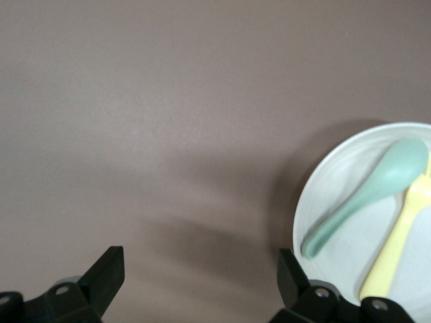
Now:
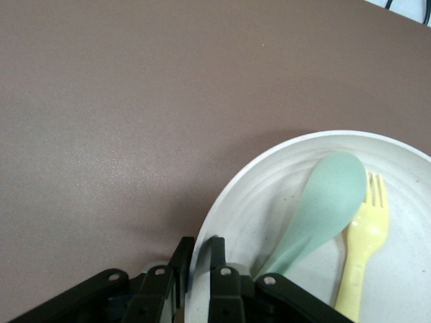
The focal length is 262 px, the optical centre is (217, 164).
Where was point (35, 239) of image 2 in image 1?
[195, 172]
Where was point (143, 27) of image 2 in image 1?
[257, 24]
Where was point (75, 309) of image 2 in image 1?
on the gripper
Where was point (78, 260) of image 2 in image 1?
[221, 186]
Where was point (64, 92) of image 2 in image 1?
[206, 76]
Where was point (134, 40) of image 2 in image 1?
[251, 34]
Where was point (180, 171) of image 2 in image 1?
[284, 130]
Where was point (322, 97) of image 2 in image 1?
[389, 74]
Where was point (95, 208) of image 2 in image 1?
[230, 154]
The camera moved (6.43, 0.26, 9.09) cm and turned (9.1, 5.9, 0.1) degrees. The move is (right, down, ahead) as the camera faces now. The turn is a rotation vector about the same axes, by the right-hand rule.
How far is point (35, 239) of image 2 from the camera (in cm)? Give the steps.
Same point in image 1: (195, 172)
Lens distortion: small
Corrected for the turn = (195, 172) rotated by (-9.1, -5.9, -0.1) degrees = (167, 215)
Disparity in x = 167 - 35 = 132 px
Pixels from centre = 167 - 217 = -50 px
Depth = (focal length × move right - pixels from centre × move ahead) / disparity = (262 × 6.43 - (-50) × 9.09) / 132 = (1684.66 - (-454.5)) / 132 = 2139.16 / 132 = 16.2 cm
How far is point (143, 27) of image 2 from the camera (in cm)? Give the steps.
Same point in image 1: (257, 24)
Lens distortion: small
Corrected for the turn = (257, 24) rotated by (-9.1, -5.9, -0.1) degrees = (228, 75)
Disparity in x = 228 - 143 = 85 px
Pixels from centre = 228 - 217 = 11 px
Depth = (focal length × move right - pixels from centre × move ahead) / disparity = (262 × 6.43 - 11 × 9.09) / 85 = (1684.66 - 99.99) / 85 = 1584.67 / 85 = 18.6 cm
